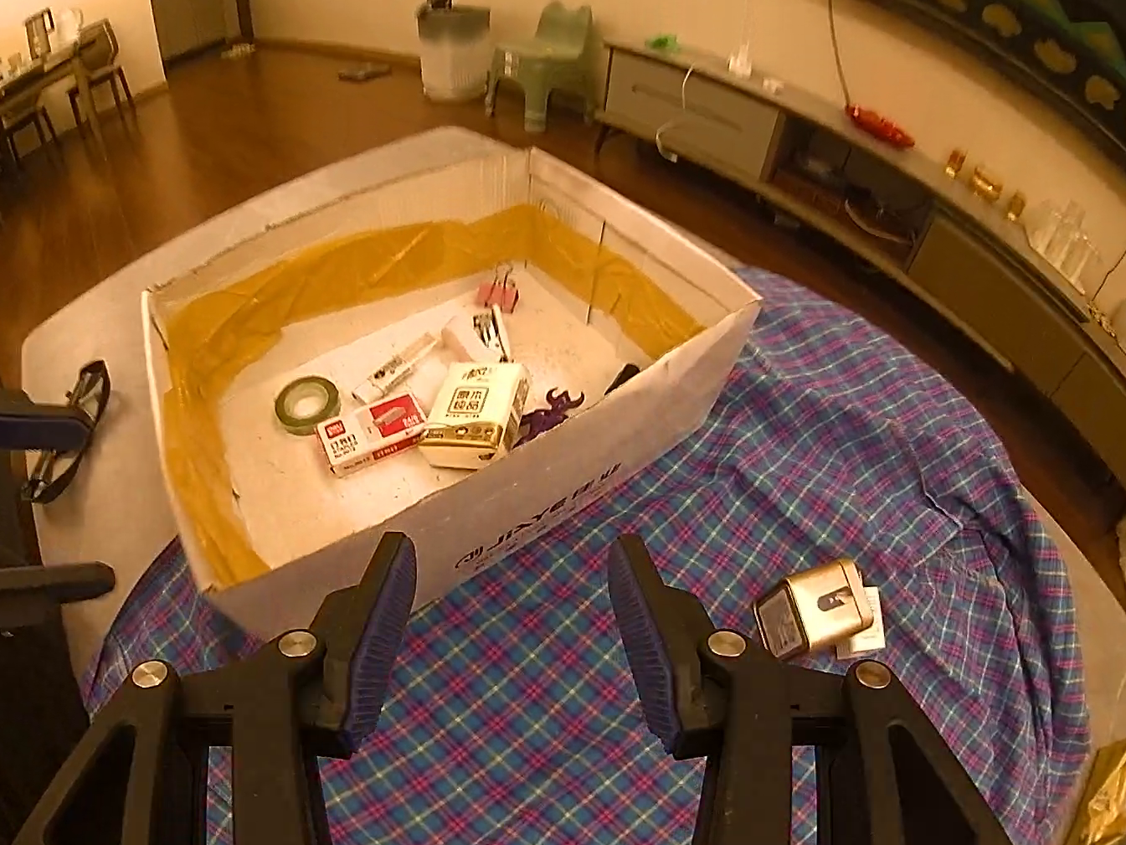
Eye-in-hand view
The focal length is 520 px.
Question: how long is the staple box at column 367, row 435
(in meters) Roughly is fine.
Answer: 0.07 m

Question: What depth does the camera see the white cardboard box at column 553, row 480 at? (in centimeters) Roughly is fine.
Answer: 23 cm

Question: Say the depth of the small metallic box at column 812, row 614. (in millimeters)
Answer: 224 mm

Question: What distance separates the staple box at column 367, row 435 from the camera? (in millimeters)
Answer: 324 mm

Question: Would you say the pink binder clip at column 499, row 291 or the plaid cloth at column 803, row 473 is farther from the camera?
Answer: the pink binder clip

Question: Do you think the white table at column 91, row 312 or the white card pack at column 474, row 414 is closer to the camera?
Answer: the white card pack

